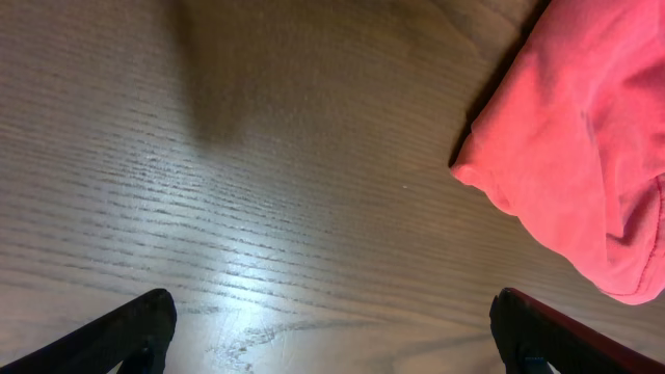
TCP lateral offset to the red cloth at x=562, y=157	140 millimetres to the right
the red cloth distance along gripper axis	122 millimetres
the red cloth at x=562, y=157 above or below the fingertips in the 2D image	above
